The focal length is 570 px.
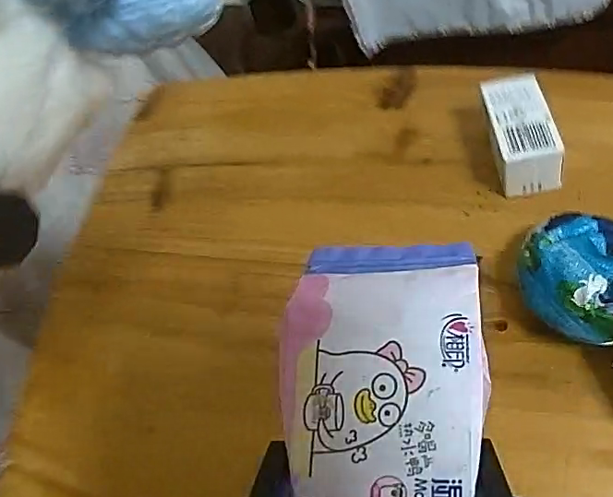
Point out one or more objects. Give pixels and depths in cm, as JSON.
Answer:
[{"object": "blue floral pouch", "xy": [590, 277], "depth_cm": 22.9}, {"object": "white barcode box", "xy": [520, 134], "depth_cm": 28.5}]

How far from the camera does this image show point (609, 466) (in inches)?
8.61

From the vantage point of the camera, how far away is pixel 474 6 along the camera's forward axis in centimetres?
62.6

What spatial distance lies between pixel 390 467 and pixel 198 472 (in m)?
0.223

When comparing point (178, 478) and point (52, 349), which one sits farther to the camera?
point (52, 349)

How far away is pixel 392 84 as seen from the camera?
1.234 ft

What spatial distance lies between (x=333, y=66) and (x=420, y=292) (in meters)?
0.725

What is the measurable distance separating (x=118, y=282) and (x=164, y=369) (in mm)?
80

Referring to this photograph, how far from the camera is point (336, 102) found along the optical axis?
0.385 m

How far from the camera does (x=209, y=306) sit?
33.7 centimetres

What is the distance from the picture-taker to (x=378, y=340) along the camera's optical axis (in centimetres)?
10.3

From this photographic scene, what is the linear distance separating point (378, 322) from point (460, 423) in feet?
0.079

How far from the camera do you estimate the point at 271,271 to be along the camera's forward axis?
0.333 m

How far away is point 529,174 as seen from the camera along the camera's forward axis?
0.947 feet

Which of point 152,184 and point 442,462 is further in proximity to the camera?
point 152,184

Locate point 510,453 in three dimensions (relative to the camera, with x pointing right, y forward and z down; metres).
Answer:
(0.094, 0.239, 0.094)

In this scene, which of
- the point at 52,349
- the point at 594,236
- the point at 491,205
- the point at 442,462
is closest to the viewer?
the point at 442,462

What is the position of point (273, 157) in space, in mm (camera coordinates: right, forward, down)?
(-22, 377, -61)
